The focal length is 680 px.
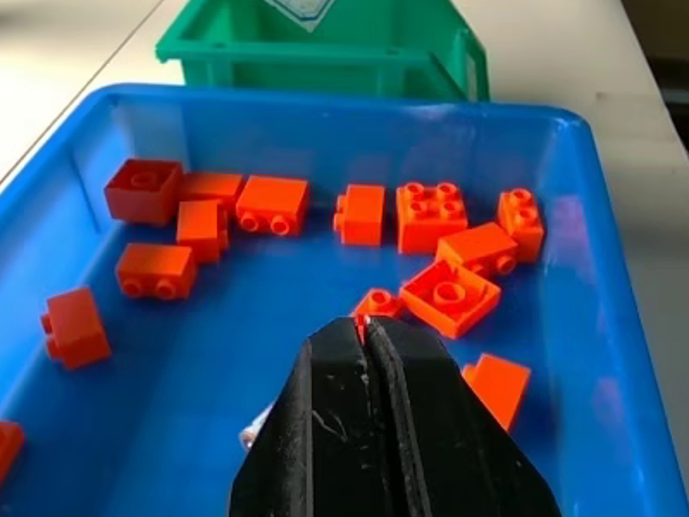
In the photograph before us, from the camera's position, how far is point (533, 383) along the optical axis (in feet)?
0.828

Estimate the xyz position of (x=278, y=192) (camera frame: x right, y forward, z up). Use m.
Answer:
(-0.033, 0.326, 0.031)

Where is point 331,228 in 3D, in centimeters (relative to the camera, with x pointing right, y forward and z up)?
(-0.7, 32.8, 1.4)

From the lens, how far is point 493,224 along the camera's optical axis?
0.306 m

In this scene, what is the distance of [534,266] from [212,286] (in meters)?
0.141

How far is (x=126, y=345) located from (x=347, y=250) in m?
0.108

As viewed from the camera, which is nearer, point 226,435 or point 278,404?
point 278,404

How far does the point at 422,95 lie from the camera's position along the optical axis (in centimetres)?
32.8

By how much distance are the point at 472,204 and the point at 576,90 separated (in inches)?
7.43

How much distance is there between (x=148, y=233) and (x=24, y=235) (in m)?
0.070

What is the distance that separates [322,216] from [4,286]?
149 millimetres

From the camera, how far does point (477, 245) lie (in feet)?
0.967

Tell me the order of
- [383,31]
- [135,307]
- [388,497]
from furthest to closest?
1. [383,31]
2. [135,307]
3. [388,497]

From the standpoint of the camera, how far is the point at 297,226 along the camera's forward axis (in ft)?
1.048

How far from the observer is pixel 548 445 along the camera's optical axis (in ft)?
0.759

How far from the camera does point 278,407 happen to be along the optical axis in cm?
7.5

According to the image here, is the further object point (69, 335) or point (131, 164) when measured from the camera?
point (131, 164)

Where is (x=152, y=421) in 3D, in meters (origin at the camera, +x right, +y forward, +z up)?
(-0.071, 0.243, -0.060)

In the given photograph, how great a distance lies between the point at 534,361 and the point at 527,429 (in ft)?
0.110

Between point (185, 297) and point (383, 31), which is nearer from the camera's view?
point (185, 297)

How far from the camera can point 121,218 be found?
1.070ft

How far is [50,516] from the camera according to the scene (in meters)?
0.213

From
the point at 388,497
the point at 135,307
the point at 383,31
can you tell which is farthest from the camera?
the point at 383,31
